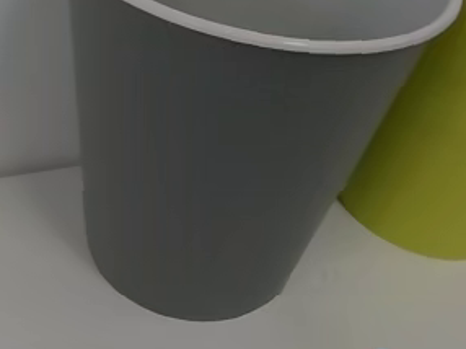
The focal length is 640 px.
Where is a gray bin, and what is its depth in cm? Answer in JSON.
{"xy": [222, 142], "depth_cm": 30.9}
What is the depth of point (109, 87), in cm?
32.0
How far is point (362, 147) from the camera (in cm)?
36.1
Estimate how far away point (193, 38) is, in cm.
26.6
